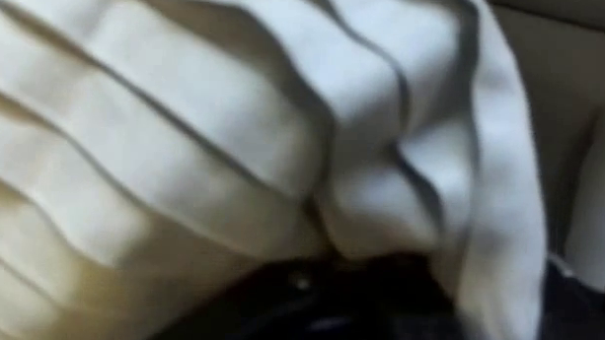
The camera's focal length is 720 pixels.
Weighing the spot at pixel (x=505, y=278) against the spot at pixel (x=571, y=4) for camera distance, the nearer is the spot at pixel (x=505, y=278).
Along the camera's viewing axis, the spot at pixel (x=515, y=229) is 11.2 cm out.
The spot at pixel (x=407, y=224) sits 11.7 cm from the camera.
The spot at pixel (x=234, y=271) lies at roughly 12.2 cm from the camera.
A string stretched from the spot at pixel (x=515, y=229) to the spot at pixel (x=571, y=4) would measure 23.9 cm.
Measured from the camera, the spot at pixel (x=573, y=100) is 32.1 cm away.
The distance between the lens and the spot at pixel (x=492, y=289) is 11.3 cm.
